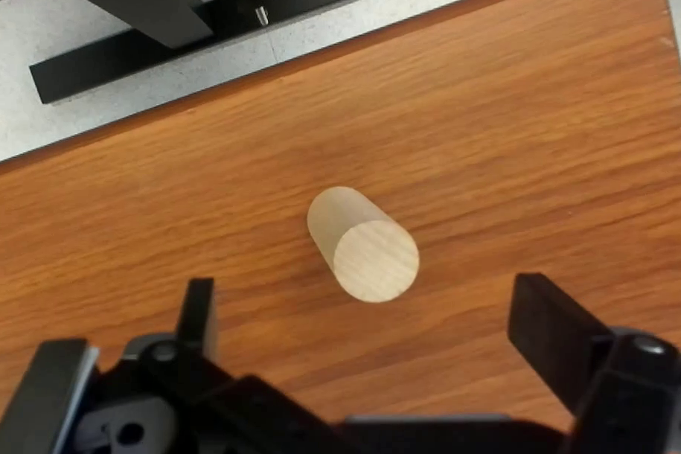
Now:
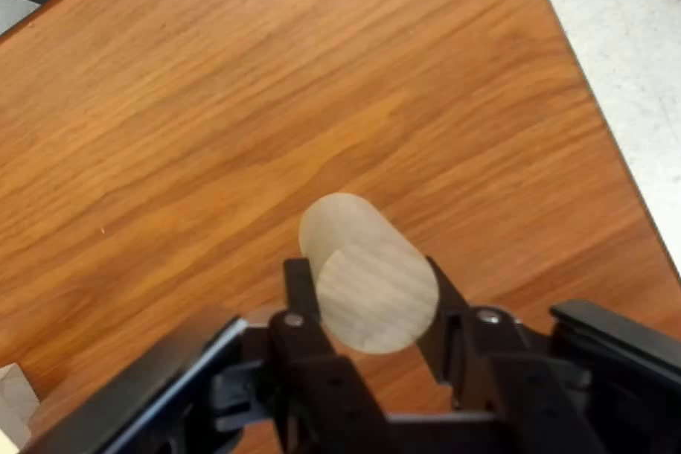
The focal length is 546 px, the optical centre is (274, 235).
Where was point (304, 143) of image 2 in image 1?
[433, 291]
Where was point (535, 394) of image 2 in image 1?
on the gripper
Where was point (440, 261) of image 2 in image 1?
hidden
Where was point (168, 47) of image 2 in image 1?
[323, 165]
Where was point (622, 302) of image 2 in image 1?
out of view
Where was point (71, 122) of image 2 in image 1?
[202, 214]
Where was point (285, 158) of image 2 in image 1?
[410, 301]
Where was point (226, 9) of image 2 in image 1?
[391, 143]
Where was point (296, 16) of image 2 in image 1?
[459, 167]
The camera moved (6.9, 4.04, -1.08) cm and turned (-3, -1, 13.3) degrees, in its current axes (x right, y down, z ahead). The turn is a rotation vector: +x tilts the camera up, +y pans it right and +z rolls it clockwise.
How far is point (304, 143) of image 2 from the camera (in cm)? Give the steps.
Match in image 1: (433, 291)
Lens distortion: small
With the camera's turn undone = (433, 291) rotated by (3, 1, -13.3) degrees = (448, 223)
Parallax in x = 448 - 304 = 144 px
Pixels from centre = 448 - 274 = 174 px
Depth = (focal length * move right - pixels from centre * move ahead) / parallax = (546 * 6.9 - 174 * (-1.08)) / 144 = (3767.4 - (-187.92)) / 144 = 3955.32 / 144 = 27.5 cm
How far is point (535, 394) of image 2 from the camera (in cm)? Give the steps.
Match in image 1: it moves with the camera, so can't triangulate
Depth: about 9.0 cm
